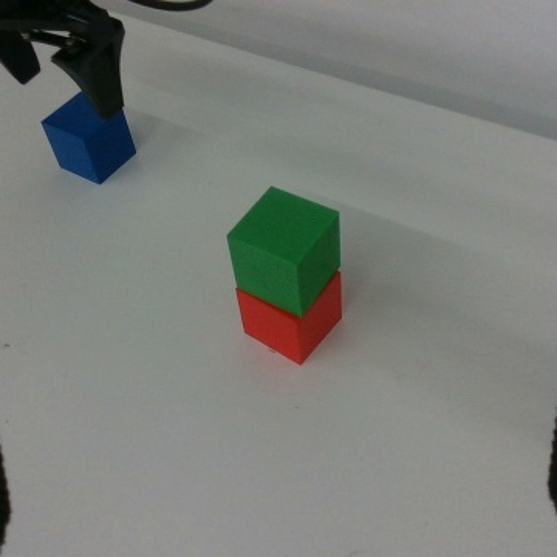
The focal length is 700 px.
<question>Say whether the red cube located at [287, 322] is left of the gripper. Answer yes or no.</question>
<answer>no</answer>
<question>tcp to the red cube located at [287, 322] along the approach axis, how far</question>
<answer>approximately 30.8 cm</answer>
<question>What about the green cube located at [285, 246], within 20 cm of the jaw tips? Answer yes or no.</question>
<answer>no</answer>
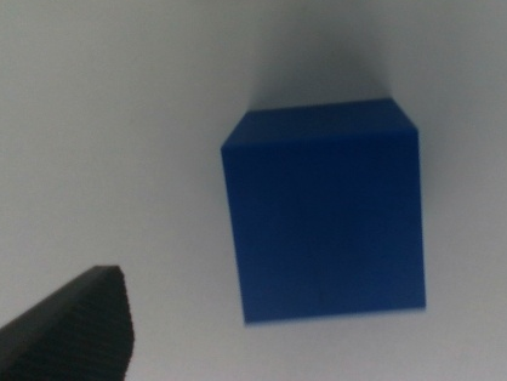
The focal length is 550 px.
<question>tcp to the blue cube located at [325, 217] along the approach axis, how far</question>
<answer>approximately 2.6 cm</answer>
